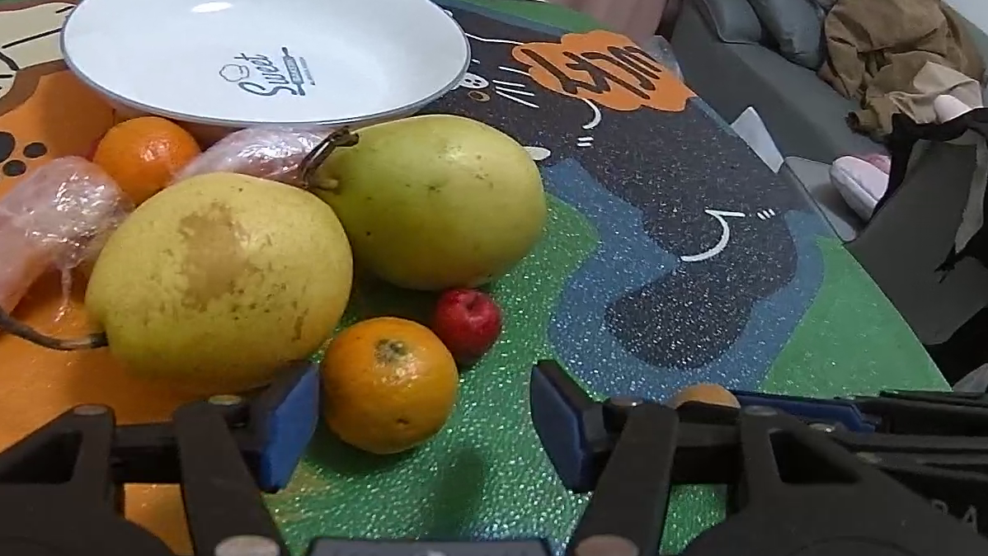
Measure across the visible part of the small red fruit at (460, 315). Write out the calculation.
Actual span ≈ 2.4 cm
Edges: (441, 294), (490, 348)
Span in pixels = √((490 - 441)² + (348 - 294)²) = 73 px
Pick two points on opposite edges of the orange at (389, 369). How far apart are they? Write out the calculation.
Actual span ≈ 3.8 cm
Edges: (388, 318), (393, 454)
Span in pixels = √((393 - 388)² + (454 - 318)²) = 136 px
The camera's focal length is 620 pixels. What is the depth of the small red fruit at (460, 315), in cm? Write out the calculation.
Distance from the camera = focal length · actual span / span in pixels = 620 · 2.4 / 73 = 20.4 cm
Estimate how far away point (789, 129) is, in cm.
147.0
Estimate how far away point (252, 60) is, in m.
0.315
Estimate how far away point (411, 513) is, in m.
0.159
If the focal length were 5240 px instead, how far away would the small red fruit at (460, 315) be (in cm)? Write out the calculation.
Distance from the camera = focal length · actual span / span in pixels = 5240 · 2.4 / 73 = 172.3 cm
